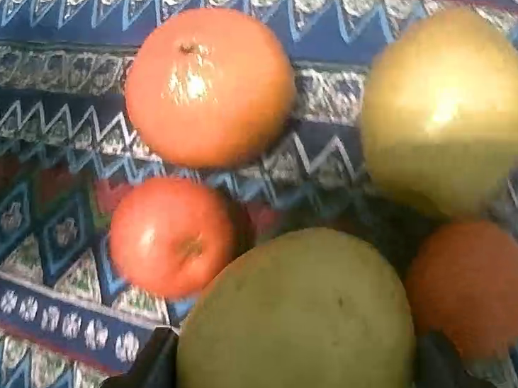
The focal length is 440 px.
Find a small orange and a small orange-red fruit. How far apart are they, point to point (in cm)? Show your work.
Small orange: at (472, 287), depth ≈ 12.5 cm
Small orange-red fruit: at (174, 234), depth ≈ 14.1 cm
Difference across the image ≈ 9.5 cm
Depth difference = 14.1 − 12.5 = 1.6 cm
Distance = √(difference across the image² + depth difference²) = √(9.5² + 1.6²) = 9.6 cm
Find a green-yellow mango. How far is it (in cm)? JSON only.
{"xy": [295, 358], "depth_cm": 9.3}
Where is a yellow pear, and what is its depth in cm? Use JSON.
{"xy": [447, 110], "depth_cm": 12.5}
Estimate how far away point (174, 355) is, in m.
0.105
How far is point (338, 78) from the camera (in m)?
0.190
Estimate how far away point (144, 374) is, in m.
0.092
